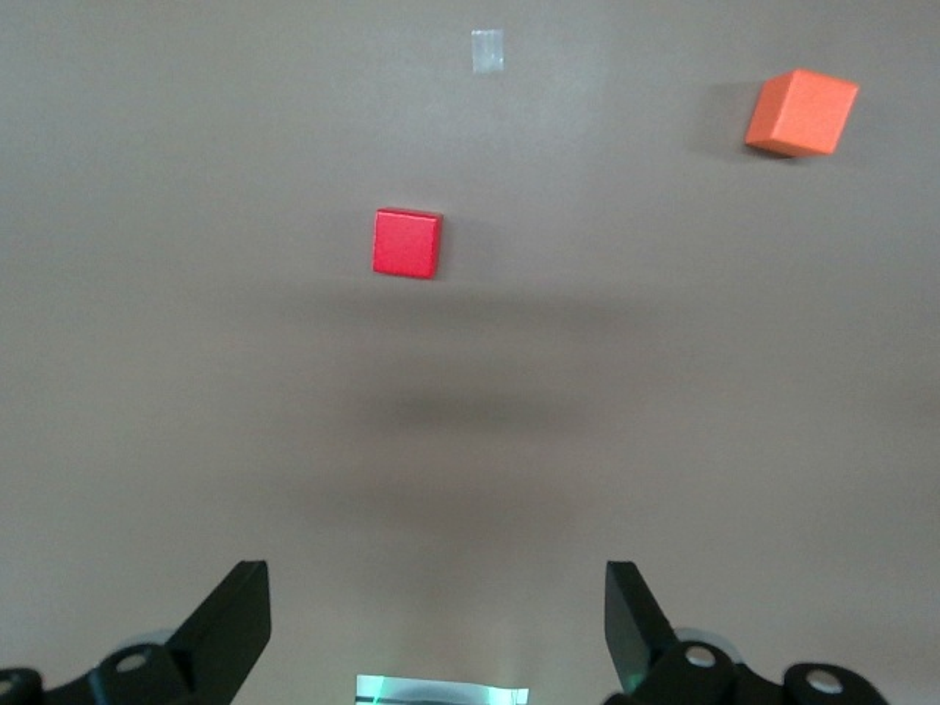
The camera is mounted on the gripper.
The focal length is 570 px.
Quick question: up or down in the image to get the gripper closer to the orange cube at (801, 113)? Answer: up
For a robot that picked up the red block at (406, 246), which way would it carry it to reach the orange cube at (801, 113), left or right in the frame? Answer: right
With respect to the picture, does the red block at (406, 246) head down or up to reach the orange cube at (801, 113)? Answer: up
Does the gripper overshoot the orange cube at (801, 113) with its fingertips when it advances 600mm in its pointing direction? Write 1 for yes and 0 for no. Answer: 1
